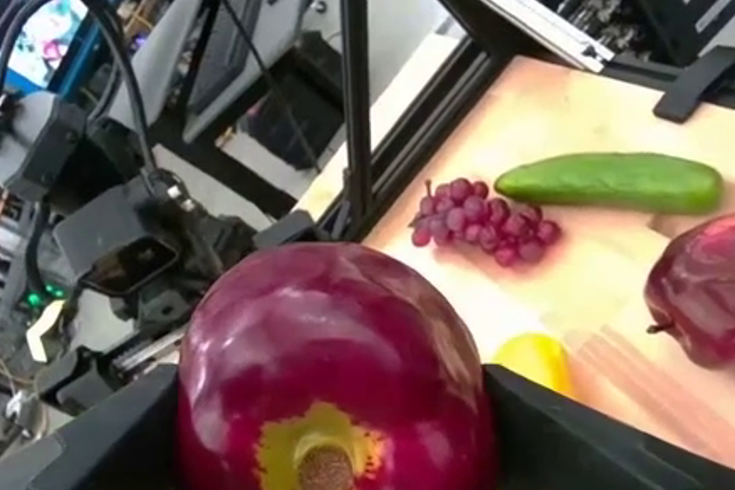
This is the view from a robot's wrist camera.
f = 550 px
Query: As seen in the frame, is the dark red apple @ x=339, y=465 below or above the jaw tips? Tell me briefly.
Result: In the frame, the dark red apple @ x=339, y=465 is below the jaw tips.
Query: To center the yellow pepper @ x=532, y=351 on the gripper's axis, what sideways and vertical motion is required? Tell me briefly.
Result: Shift 0.144 meters right and 0.095 meters down.
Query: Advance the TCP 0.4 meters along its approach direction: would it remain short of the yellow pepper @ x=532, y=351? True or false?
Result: False.
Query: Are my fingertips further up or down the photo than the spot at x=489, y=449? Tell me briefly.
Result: In the photo, the fingertips appear further up.
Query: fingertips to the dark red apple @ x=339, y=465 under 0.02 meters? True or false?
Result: False.
